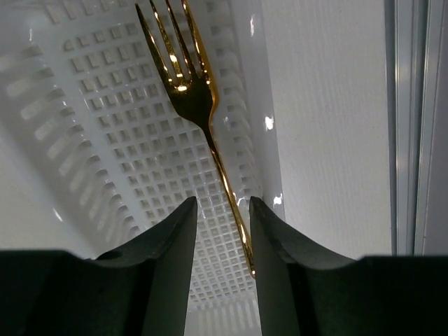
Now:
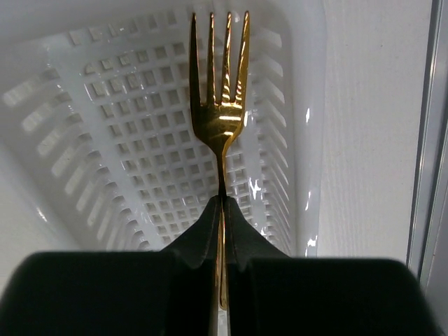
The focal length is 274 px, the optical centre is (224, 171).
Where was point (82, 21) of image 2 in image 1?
out of view
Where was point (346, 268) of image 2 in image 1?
on the gripper
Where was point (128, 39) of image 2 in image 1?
[102, 15]
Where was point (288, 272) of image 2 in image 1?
on the gripper
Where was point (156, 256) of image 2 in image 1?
on the gripper
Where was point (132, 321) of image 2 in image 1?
on the gripper
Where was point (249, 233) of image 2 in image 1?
on the gripper
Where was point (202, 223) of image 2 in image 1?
on the gripper
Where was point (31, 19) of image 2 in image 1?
out of view
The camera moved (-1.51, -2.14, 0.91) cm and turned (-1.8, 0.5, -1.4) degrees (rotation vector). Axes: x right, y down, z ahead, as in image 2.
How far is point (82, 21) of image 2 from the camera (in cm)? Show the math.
Match in image 1: out of view, so can't triangulate
Depth by eye ≈ 10.2 cm
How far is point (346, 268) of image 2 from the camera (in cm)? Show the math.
Match in image 1: it moves with the camera, so can't triangulate
Depth by eye ≈ 3.3 cm
